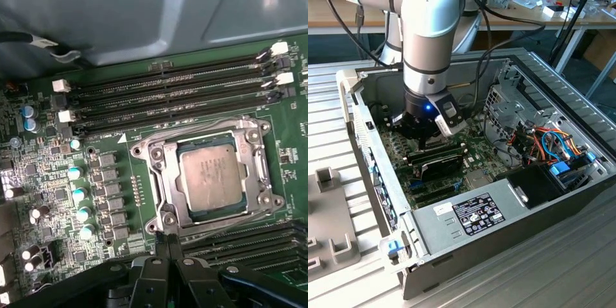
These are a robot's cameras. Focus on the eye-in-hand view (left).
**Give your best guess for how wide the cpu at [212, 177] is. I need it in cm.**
Best guess: 4.1 cm.

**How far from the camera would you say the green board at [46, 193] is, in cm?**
The camera is 18.0 cm from the green board at [46, 193].

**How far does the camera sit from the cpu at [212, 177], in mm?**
Somewhere near 178 mm.

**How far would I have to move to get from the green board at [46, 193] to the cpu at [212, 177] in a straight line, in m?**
About 0.118 m apart.

